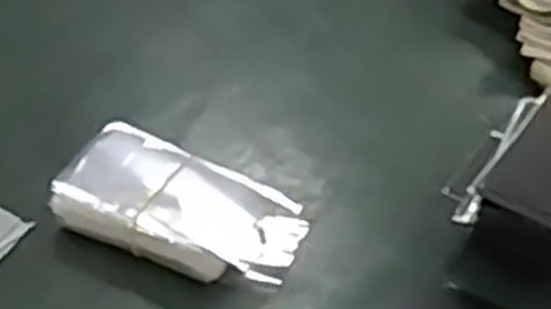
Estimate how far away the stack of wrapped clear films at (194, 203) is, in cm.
52.9
